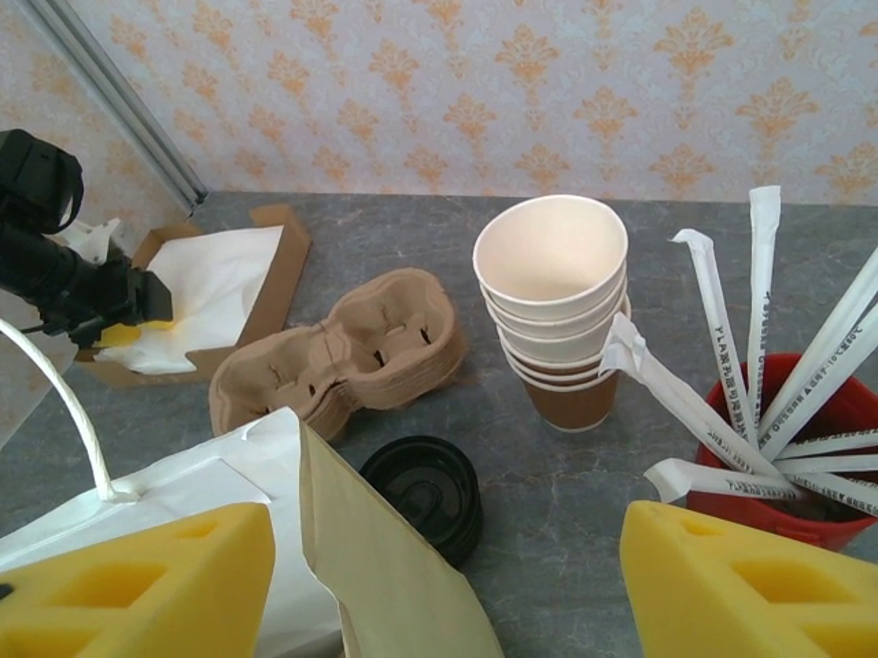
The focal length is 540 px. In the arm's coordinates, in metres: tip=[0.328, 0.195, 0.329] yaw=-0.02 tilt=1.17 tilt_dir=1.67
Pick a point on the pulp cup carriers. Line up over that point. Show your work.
Pulp cup carriers: at (357, 350)
Where the gripper would land: below the picture
Offset right in the picture ≈ -0.141 m
Offset up in the picture ≈ 0.238 m
Picture right, in the arm's axes = (cos(yaw), sin(yaw)) = (cos(-0.02), sin(-0.02)) = (1.000, -0.020)
Picture up, in the arm's axes = (-sin(yaw), cos(yaw)) = (0.020, 1.000)
Move = offset right × picture right + offset up × picture up = -0.141 × (1.000, -0.020) + 0.238 × (0.020, 1.000) = (-0.136, 0.241) m
Goal = tip + move = (0.328, 0.195) + (-0.136, 0.241) = (0.192, 0.436) m
Length of the move = √((-0.136)² + 0.241²) = 0.277 m
Lined up before moving (within 0.02 m)? 0.277 ≥ 0.02, so no
